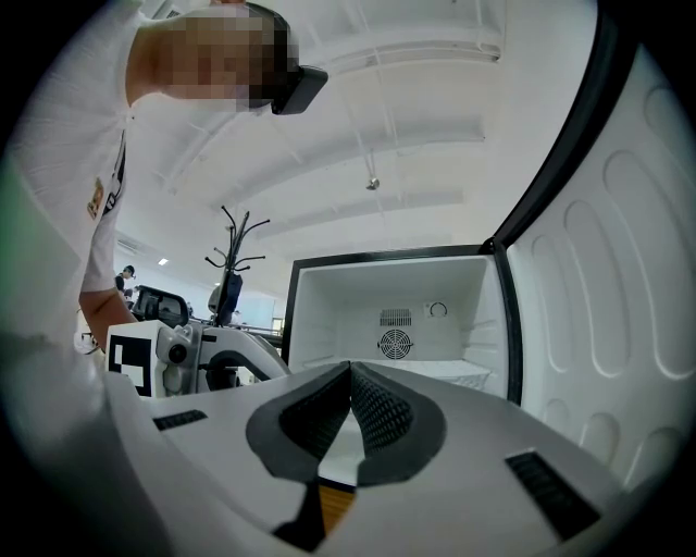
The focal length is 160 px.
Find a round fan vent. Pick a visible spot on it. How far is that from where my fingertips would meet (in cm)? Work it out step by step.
Where the fingertips would meet: at (337, 354), depth ≈ 10.7 cm
Round fan vent: at (395, 345), depth ≈ 45.2 cm
Ahead = object depth − fingertip depth = 45.2 − 10.7 = 34.5 cm
Right of the fingertips ≈ 14.7 cm
Down from the fingertips ≈ 14.7 cm
Total distance = √(ahead² + right² + down²) = √(34.5² + 14.7² + 14.7²) = 40.3 cm
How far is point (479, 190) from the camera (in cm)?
259.0
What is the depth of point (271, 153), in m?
2.38
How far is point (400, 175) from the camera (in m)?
2.68
